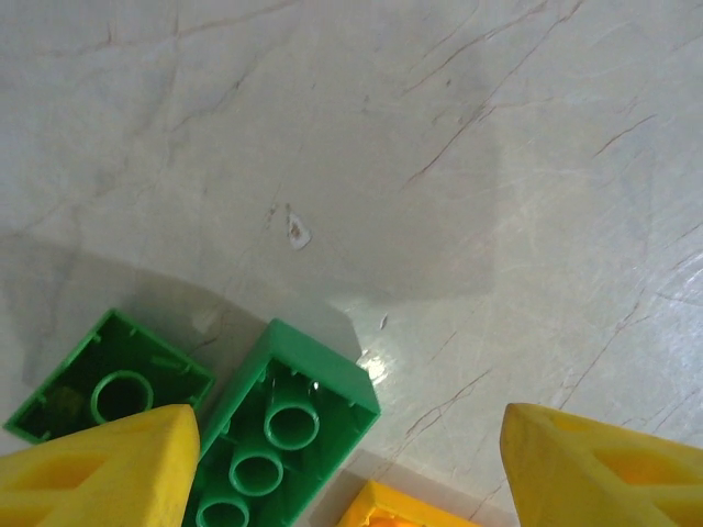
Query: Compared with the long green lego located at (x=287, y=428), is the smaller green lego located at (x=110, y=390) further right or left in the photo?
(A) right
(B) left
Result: B
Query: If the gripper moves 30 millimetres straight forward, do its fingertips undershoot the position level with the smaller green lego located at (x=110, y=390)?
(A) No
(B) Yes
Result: A
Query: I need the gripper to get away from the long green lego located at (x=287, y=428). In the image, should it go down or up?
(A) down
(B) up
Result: B
